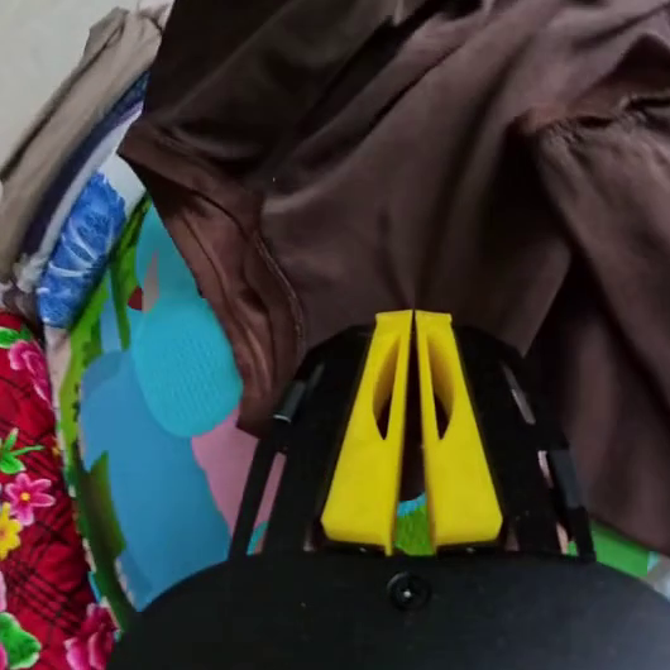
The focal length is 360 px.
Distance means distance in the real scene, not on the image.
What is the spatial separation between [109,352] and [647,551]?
2.140 ft

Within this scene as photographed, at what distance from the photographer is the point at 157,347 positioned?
424 millimetres

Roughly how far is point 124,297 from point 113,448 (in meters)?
0.220

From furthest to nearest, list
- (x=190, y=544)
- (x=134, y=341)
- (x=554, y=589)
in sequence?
1. (x=134, y=341)
2. (x=190, y=544)
3. (x=554, y=589)

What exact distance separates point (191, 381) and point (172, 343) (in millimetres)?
65

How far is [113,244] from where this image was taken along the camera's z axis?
1.868 feet

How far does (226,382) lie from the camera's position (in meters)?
0.339

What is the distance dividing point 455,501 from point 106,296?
0.654m

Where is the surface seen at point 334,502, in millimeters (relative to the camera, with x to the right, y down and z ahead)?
(-1, 34, 69)

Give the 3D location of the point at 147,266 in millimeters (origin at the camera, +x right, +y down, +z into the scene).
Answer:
(-282, -95, 495)

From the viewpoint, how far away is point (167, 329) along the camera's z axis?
16.53 inches

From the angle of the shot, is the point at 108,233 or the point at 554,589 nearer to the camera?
the point at 554,589

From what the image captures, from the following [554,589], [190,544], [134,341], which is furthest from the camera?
[134,341]

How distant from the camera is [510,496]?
6.1cm

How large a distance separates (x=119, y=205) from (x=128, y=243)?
66 millimetres

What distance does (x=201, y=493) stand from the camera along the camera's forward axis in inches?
12.99

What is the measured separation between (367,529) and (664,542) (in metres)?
0.211

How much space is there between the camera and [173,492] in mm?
353

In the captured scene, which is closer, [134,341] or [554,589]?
[554,589]

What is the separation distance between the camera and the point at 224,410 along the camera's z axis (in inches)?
13.12

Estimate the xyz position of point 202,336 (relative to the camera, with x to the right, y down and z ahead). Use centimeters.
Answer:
(-14.2, 0.3, 37.6)

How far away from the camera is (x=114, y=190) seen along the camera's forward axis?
0.518 meters

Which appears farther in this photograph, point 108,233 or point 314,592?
point 108,233
